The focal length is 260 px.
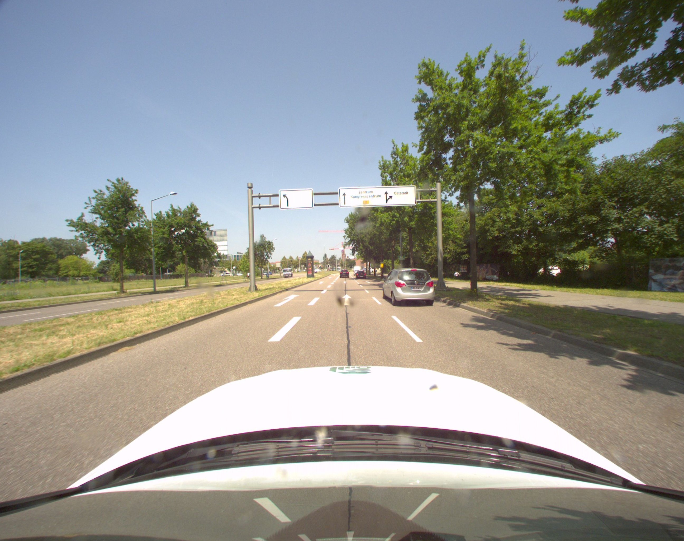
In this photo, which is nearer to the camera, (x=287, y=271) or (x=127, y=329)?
(x=127, y=329)

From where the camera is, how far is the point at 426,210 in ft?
64.7

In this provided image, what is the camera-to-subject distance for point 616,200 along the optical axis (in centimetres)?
1394

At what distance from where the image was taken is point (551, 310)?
7.99 metres

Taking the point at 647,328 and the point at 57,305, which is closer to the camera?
the point at 647,328

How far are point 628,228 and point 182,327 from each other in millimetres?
22857

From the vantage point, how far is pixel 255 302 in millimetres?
12712

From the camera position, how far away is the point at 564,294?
11.2m

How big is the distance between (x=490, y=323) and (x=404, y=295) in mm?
3336

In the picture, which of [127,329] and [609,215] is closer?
[127,329]

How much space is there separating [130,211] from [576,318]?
30.5m

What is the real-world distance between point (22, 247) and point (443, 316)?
10981 centimetres

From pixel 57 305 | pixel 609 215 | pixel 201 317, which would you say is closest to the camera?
pixel 201 317

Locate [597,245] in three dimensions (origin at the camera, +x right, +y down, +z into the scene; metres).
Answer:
(16.23, -1.47, 16.57)

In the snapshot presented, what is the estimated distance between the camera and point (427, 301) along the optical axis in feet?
34.6

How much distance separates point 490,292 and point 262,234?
186ft

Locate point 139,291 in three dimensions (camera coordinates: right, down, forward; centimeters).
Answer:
(-2290, 245, 2824)

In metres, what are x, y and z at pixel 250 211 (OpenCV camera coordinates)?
(-6.25, -3.69, 16.59)

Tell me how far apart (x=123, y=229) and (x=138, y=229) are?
1.57 metres

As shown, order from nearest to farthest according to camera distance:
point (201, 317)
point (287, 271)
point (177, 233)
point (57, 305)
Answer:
point (201, 317)
point (57, 305)
point (177, 233)
point (287, 271)

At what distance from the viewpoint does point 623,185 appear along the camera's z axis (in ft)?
45.5

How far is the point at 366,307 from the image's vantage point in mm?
10230

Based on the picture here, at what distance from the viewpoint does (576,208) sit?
47.8 feet
